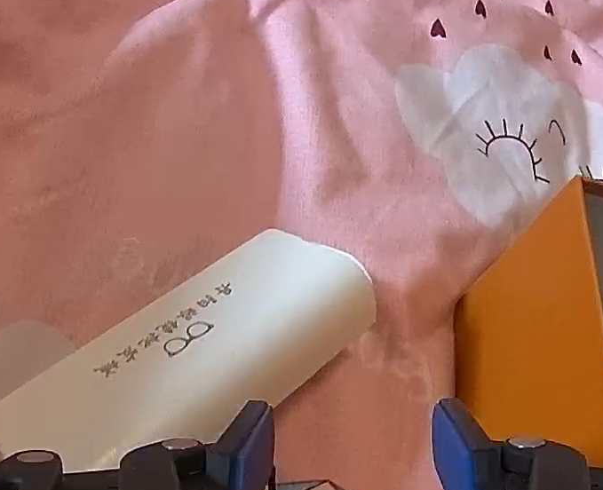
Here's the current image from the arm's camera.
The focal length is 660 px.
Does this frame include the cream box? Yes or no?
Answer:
Yes
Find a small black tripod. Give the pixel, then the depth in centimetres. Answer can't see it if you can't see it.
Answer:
can't see it
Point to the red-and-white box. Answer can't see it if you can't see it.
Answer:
can't see it
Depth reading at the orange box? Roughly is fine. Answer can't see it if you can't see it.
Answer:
In this image, the depth of the orange box is roughly 26cm.
